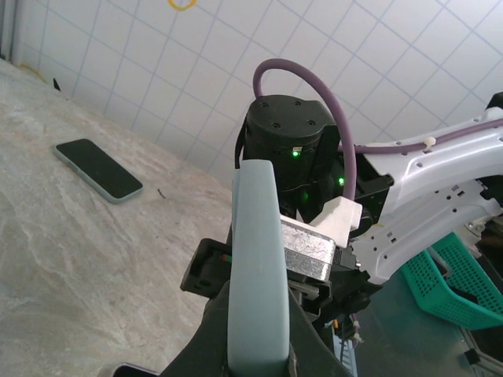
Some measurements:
Operator: Were the edge-on phone exchanged with an item placed at the very middle of the picture, in which direction, right or left, would the edge-on phone be carried?
Robot: Right.
Operator: From the camera's own point of view, is the edge-on phone toward its right or left?
Robot: Left.
